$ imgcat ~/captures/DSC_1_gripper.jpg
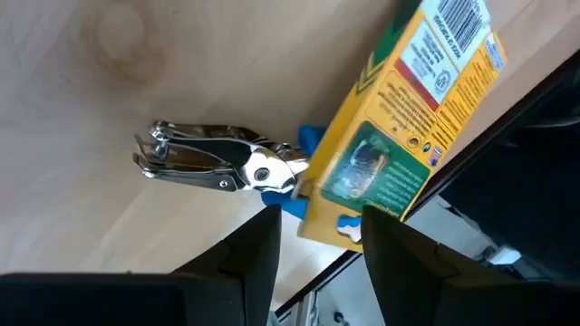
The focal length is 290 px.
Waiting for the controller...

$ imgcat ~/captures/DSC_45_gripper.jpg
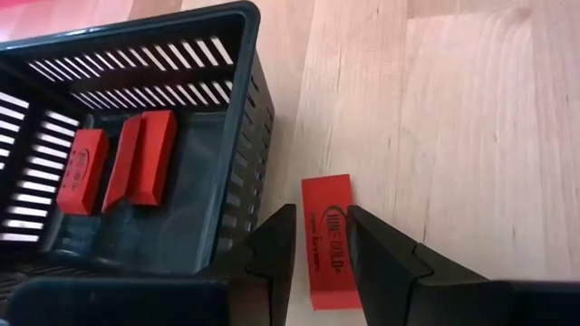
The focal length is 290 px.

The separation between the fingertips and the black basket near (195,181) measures 7.4 cm.
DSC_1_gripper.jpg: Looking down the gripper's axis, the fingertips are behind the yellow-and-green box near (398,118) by 3.5 cm.
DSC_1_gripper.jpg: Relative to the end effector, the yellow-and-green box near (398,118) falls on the right.
